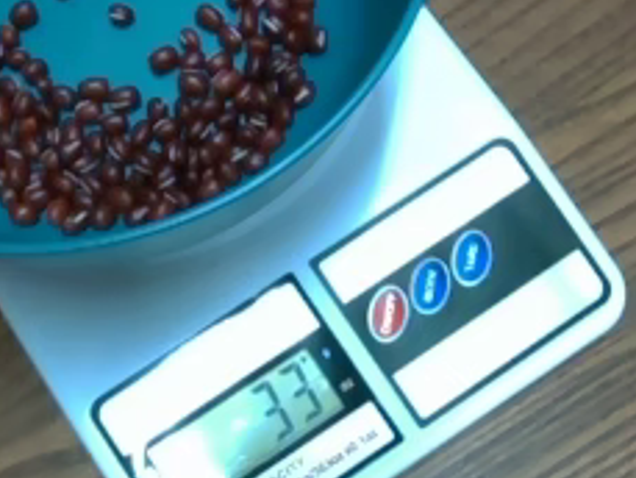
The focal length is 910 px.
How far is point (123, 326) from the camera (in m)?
0.251
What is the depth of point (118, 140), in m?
0.239
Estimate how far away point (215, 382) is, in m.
0.249
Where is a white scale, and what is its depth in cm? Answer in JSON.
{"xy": [265, 359], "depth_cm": 25.0}
